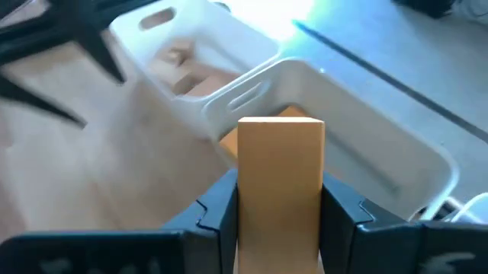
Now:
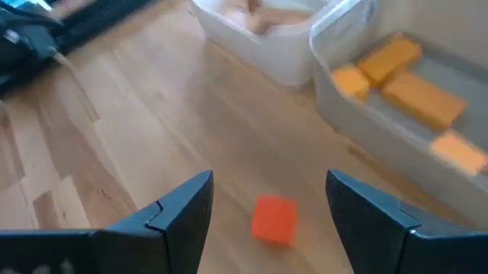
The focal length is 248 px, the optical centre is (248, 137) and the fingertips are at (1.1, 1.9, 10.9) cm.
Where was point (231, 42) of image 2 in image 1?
[156, 91]
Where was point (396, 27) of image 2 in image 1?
[289, 98]
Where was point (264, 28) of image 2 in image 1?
[188, 85]
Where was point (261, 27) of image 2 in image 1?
[185, 83]
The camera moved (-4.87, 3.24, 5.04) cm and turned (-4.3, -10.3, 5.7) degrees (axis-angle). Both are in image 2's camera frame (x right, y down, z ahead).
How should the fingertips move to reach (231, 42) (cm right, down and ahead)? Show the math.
In image 1: (156, 91)
Lens distortion: small
Corrected for the turn = (156, 91) rotated by (4.3, 10.3, -5.7) degrees = (198, 81)
Shift in y = 81 − 42 = 39 px
Pixels from centre = 81 − 137 = -56 px
Depth = (focal length × move down − pixels from centre × move ahead) ÷ shift = (248 × 3.24 − (-56) × 5.04) ÷ 39 = (803.52 − (-282.24)) ÷ 39 = 1085.76 ÷ 39 = 27.8 cm
Right of the camera = (x − centre x) × depth ÷ focal length = (231 − 248) × 27.8 ÷ 248 = -1.9 cm
Down from the camera = (y − centre y) × depth ÷ focal length = (42 − 137) × 27.8 ÷ 248 = -10.6 cm
From the fingertips = (right, down, depth) − fingertips = (-1.9, -10.6, 27.8) − (1.1, 1.9, 10.9) = (-3.0, -12.5, 16.9) cm
If I closed now, would that point be between the fingertips? no
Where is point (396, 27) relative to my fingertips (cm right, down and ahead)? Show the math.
In image 1: (289, 98)
Lens distortion: small
Corrected for the turn = (289, 98) rotated by (4.3, 10.3, -5.7) degrees = (332, 70)
Shift in x = 332 − 396 = -64 px
Pixels from centre = 332 − 248 = 84 px
Depth = (focal length × move right − pixels from centre × move ahead) ÷ shift = (248 × (-4.87) − 84 × 5.04) ÷ (-64) = (-1207.76 − 423.36) ÷ (-64) = -1631.12 ÷ (-64) = 25.5 cm
Right of the camera ≈ 15.4 cm
Down from the camera ≈ -11.5 cm
From the fingertips = (right, down, depth) − fingertips = (15.4, -11.5, 25.5) − (1.1, 1.9, 10.9) = (14.3, -13.4, 14.6) cm
If I closed now, would that point be between the fingertips? no
